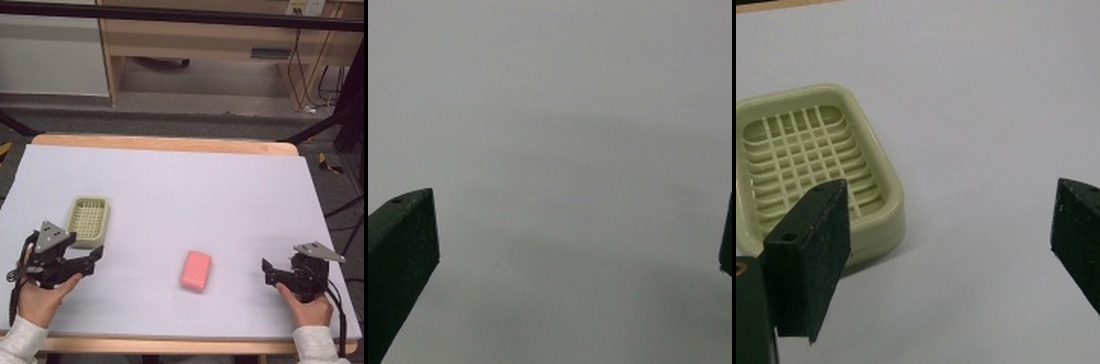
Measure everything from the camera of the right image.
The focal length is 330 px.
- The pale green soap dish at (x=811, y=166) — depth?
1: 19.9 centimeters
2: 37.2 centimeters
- 1
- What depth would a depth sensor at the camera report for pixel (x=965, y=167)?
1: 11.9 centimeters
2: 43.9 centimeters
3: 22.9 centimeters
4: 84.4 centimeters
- 3
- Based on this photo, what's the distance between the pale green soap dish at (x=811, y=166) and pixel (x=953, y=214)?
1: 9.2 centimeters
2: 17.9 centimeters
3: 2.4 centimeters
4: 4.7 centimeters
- 1
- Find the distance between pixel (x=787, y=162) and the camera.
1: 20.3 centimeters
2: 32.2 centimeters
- 1
